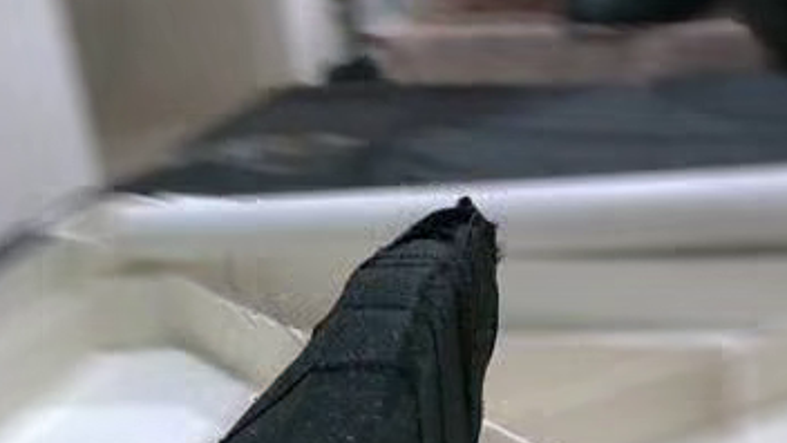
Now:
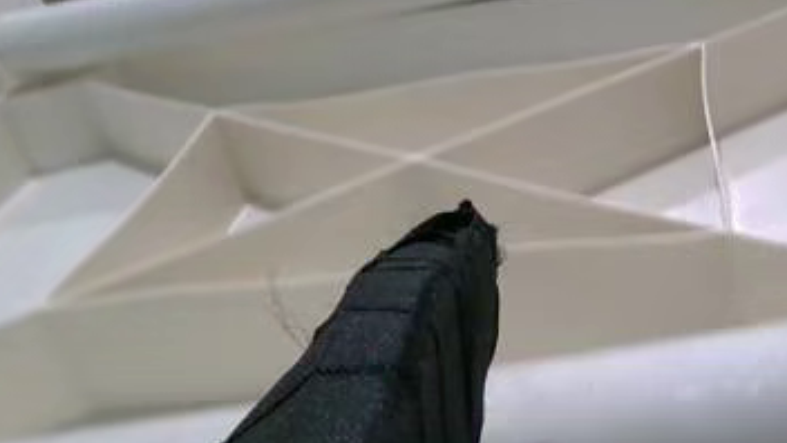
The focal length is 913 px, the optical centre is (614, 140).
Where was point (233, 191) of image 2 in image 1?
hidden
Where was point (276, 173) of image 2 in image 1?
hidden
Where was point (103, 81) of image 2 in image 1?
[194, 278]
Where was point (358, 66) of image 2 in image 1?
hidden
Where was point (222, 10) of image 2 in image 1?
[312, 233]
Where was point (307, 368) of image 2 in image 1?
on the gripper
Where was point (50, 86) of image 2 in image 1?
[145, 274]
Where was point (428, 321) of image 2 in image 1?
on the gripper
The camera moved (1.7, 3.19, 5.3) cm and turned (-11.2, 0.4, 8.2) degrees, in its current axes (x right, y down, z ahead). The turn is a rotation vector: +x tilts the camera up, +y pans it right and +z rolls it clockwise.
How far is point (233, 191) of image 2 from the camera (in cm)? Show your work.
Match in image 1: hidden, so can't triangulate
Estimated depth ≈ 30.4 cm
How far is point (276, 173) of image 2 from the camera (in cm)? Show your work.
Match in image 1: hidden, so can't triangulate
Estimated depth ≈ 29.5 cm
